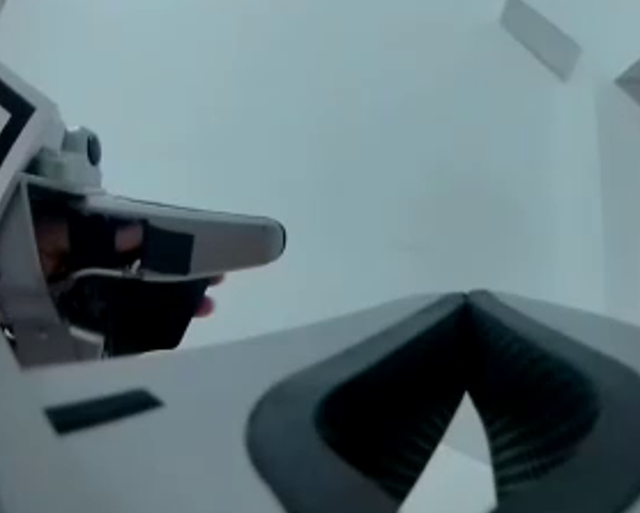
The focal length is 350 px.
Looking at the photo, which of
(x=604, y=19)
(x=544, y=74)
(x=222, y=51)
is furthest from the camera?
(x=222, y=51)

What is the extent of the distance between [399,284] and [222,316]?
0.431 metres

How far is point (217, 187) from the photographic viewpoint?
90.3 centimetres

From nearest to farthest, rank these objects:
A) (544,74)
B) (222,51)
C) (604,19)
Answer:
1. (604,19)
2. (544,74)
3. (222,51)

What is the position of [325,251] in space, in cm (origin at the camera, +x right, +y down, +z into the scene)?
(1.2, -1.0, 82.5)

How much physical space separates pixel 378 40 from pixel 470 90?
0.271 meters

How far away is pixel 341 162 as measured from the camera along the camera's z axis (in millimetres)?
797

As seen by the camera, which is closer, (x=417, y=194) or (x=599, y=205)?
(x=599, y=205)

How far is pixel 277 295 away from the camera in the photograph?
87.0cm

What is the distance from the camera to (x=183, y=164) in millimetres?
934

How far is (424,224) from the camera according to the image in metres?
0.749

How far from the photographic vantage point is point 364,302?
806mm

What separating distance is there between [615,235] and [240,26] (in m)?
1.053

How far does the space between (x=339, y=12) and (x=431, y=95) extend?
1.134 ft

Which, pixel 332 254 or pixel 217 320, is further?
pixel 217 320

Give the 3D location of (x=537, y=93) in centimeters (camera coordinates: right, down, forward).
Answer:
(48.9, -35.7, 63.0)

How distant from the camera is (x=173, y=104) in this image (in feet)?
3.081

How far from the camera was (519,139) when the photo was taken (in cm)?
66.0

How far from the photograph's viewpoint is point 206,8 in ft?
2.945

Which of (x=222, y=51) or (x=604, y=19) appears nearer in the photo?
(x=604, y=19)

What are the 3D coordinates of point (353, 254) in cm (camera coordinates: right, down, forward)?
(7.2, -0.4, 80.6)

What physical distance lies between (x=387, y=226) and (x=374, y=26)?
0.503 meters

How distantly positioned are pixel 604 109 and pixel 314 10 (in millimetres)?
771
